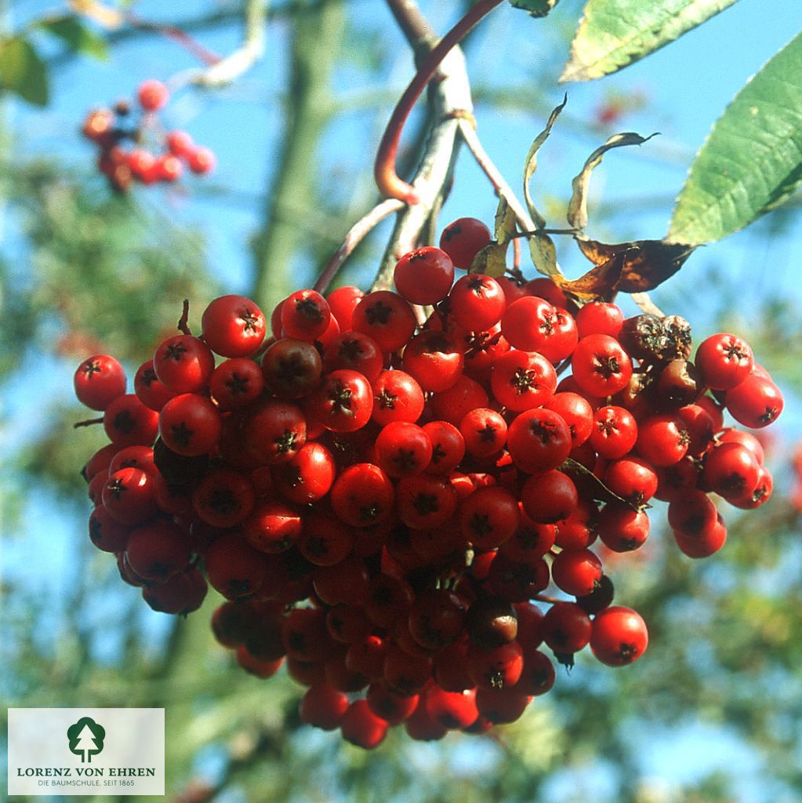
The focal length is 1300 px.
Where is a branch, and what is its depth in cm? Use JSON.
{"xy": [433, 159], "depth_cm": 22.3}
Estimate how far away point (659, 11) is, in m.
0.175
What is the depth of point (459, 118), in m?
0.226
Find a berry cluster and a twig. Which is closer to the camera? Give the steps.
Berry cluster: pixel (416, 483), depth ~ 19.8 cm
Twig: pixel (495, 175), depth ~ 22.3 cm
Depths: 19.8 < 22.3
Answer: berry cluster
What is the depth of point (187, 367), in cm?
20.0
